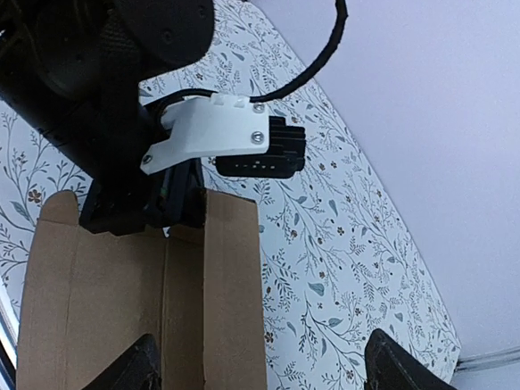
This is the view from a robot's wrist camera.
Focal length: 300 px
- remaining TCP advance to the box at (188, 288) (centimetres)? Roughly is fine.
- approx. 16cm
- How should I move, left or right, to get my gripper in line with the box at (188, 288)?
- left
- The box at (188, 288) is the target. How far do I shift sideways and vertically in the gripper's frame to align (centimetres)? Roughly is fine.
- 7cm to the left and 12cm down
